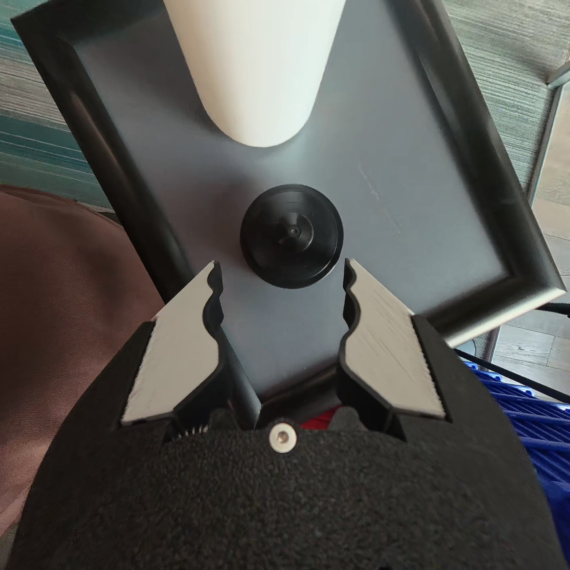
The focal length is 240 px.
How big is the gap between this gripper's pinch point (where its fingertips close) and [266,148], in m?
0.079

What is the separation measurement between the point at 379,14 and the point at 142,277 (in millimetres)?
299

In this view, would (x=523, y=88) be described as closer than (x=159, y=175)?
No

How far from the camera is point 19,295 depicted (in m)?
0.156

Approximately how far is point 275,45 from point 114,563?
140 millimetres

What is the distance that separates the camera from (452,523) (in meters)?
0.041

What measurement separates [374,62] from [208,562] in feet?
0.784

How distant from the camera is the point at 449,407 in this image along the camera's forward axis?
6.2 cm

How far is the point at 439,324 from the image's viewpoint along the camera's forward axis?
0.551 ft

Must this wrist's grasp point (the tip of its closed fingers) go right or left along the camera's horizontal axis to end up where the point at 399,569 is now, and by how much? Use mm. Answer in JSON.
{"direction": "right", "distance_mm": 18}

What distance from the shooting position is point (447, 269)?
0.168m

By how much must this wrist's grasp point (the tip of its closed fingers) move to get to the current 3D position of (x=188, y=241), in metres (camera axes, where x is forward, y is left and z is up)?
(0.008, 0.065, 0.015)

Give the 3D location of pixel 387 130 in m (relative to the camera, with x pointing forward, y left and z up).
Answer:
(0.163, -0.070, 0.105)

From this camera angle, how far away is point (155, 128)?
15.7cm

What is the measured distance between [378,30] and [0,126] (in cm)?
168.0

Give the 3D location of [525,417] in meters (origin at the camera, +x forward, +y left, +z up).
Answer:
(0.466, -0.469, -0.258)

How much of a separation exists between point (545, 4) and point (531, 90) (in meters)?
0.412

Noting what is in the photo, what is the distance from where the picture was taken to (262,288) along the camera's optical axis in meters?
0.166

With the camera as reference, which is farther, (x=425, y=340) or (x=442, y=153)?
(x=442, y=153)

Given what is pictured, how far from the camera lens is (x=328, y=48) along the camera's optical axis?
0.107 metres

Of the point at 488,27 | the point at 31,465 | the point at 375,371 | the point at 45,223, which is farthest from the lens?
the point at 488,27

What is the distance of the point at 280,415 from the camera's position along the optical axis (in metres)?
0.165

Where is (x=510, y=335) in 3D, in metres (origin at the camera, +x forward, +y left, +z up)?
(1.253, -1.183, -0.262)

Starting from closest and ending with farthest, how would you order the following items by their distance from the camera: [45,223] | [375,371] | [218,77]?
[375,371] → [218,77] → [45,223]

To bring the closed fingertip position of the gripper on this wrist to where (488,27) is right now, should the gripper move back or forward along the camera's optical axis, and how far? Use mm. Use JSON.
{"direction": "forward", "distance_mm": 1012}

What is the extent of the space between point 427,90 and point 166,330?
8.52 inches

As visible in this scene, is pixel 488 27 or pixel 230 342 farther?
pixel 488 27
